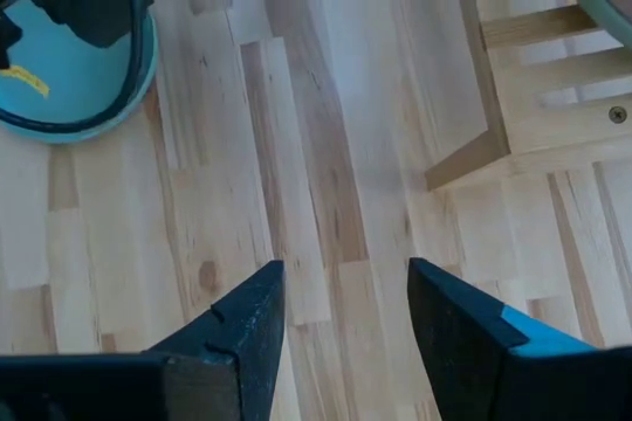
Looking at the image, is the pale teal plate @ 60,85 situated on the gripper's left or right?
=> left
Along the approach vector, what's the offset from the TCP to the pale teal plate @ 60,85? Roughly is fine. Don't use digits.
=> twelve inches
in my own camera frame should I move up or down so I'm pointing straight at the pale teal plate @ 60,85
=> up
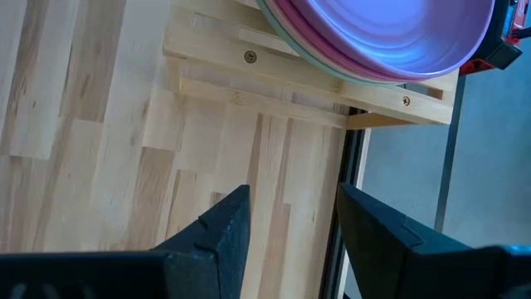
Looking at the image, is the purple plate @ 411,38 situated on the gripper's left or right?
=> right
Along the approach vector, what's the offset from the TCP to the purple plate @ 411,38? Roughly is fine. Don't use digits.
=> four inches
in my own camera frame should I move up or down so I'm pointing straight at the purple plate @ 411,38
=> up
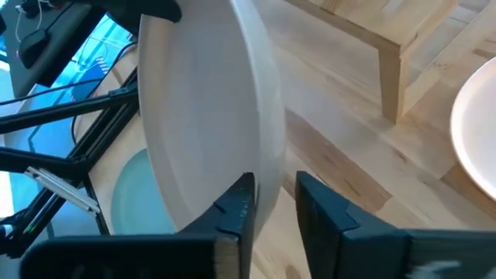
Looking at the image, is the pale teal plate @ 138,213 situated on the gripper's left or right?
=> left
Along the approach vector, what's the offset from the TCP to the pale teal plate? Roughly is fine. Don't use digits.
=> eleven inches
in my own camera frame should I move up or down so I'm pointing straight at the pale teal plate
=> down
